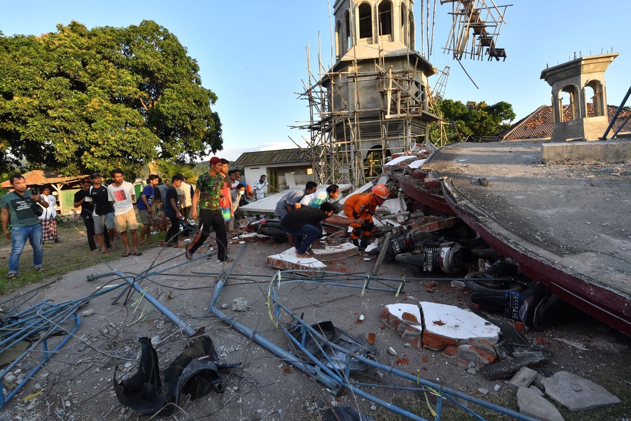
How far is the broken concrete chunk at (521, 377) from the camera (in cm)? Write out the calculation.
Edge pixels: (531, 368), (516, 387)
Physical size ≈ 15.2 cm
Apparent size = √((531 - 516)² + (387 - 368)²) = 24 px
Focal length ≈ 330 px
Distance = focal length · physical size / apparent size = 330 · 15.2 / 24 = 209.0 cm
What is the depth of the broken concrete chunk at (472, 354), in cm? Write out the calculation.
Edge pixels: (445, 347), (494, 361)
Physical size ≈ 36.5 cm
Apparent size = √((494 - 445)² + (361 - 347)²) = 51 px
Distance = focal length · physical size / apparent size = 330 · 36.5 / 51 = 236.2 cm
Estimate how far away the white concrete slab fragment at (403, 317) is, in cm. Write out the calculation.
Edge pixels: (384, 307), (421, 317)
Physical size ≈ 33.6 cm
Apparent size = √((421 - 384)² + (317 - 307)²) = 38 px
Distance = focal length · physical size / apparent size = 330 · 33.6 / 38 = 291.8 cm
